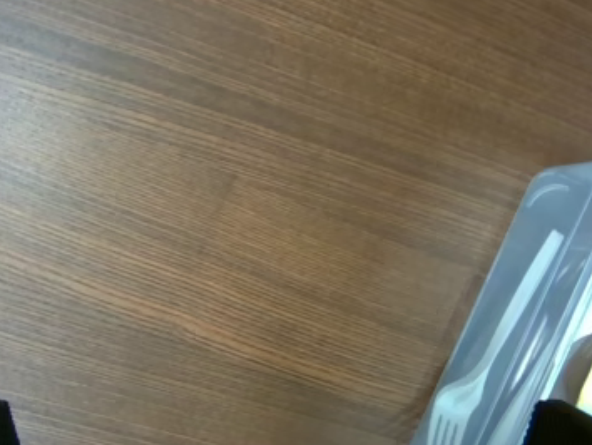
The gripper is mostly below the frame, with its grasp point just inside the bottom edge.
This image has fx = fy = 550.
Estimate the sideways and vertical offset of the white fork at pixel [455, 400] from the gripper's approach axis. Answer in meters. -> Right by 0.114 metres, down by 0.176 metres.
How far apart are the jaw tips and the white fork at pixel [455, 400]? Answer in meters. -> 0.285 metres.
